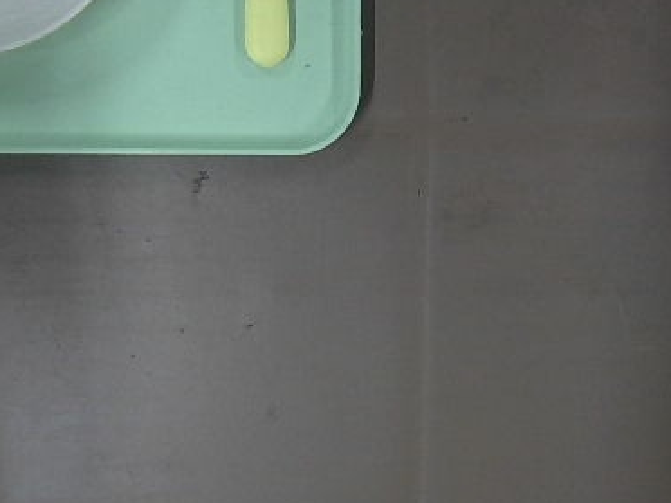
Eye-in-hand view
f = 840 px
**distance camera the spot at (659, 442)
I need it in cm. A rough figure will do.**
46 cm from the camera.

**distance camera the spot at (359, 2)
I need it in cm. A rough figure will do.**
42 cm from the camera.

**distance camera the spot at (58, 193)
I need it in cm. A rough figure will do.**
45 cm from the camera.

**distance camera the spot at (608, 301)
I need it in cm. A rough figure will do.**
45 cm from the camera.

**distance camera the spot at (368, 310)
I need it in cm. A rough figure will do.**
45 cm from the camera.

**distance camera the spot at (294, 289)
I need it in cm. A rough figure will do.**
45 cm from the camera.

